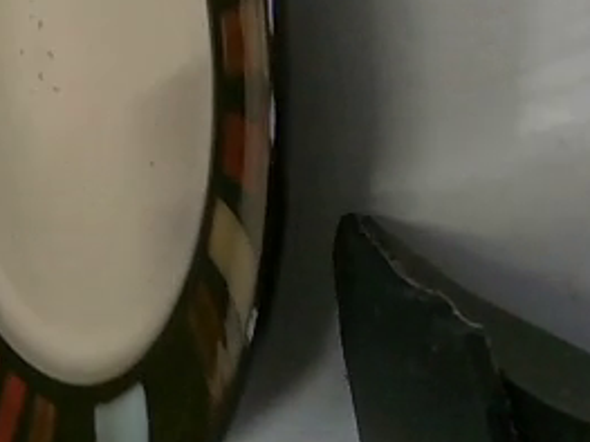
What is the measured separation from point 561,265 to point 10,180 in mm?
158

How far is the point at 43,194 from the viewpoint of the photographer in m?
0.22

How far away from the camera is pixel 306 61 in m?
0.15

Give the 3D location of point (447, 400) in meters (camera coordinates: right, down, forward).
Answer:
(0.015, 0.018, 0.093)

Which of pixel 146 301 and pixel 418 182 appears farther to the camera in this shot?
pixel 146 301

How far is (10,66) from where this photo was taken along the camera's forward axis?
0.22 m

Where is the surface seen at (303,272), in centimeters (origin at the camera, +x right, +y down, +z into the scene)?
(0.1, 0.9, 16.2)

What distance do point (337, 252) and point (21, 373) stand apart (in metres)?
0.12

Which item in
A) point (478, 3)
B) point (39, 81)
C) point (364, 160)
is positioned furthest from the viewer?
point (39, 81)

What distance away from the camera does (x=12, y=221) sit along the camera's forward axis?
235 millimetres

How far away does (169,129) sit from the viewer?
6.71 inches

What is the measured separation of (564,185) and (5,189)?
0.16 meters

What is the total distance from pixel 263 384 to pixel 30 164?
3.52 inches

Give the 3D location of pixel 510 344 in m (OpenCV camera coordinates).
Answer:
(0.022, 0.012, 0.095)

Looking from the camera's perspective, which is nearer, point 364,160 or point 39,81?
point 364,160

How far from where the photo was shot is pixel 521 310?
0.424 feet

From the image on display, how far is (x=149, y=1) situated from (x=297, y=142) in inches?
1.67

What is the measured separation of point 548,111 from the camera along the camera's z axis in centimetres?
12.0

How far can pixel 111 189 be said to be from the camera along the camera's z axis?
0.631 ft

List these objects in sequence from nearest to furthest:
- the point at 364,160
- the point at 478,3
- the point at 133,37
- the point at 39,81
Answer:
the point at 478,3 < the point at 364,160 < the point at 133,37 < the point at 39,81

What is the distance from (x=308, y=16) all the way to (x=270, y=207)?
0.136 feet

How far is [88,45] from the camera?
0.19 meters

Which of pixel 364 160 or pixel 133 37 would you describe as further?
pixel 133 37
